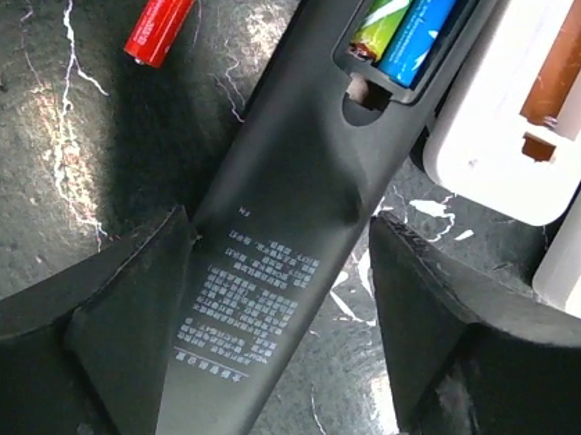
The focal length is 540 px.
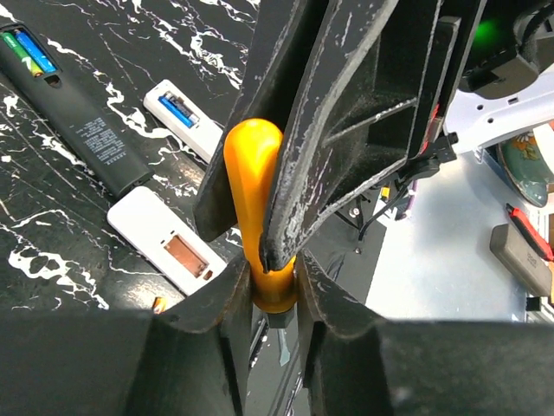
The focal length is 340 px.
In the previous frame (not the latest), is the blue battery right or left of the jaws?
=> right
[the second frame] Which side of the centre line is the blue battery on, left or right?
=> left
